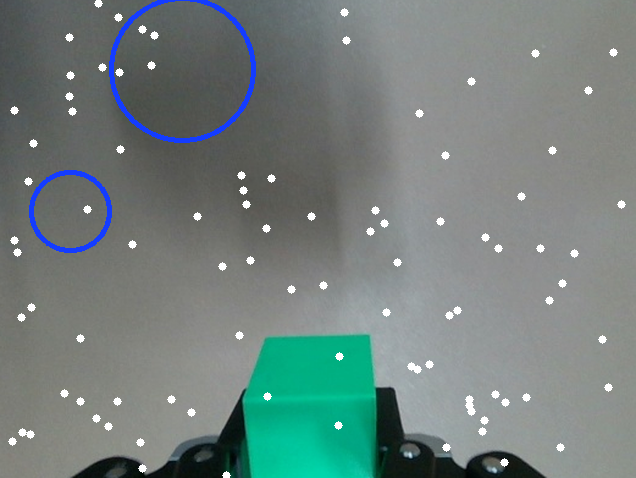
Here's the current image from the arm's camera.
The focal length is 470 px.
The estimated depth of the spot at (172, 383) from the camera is 27.4 centimetres.
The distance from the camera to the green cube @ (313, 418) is 12.6 centimetres.
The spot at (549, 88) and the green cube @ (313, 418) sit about 22.0 centimetres from each other.
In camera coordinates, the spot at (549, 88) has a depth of 24.9 centimetres.
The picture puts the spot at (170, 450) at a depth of 27.8 centimetres.
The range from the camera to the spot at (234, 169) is 26.0 centimetres.
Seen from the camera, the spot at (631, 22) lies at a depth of 24.3 centimetres.
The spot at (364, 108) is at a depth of 25.4 centimetres.
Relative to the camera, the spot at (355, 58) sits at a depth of 25.2 centimetres.
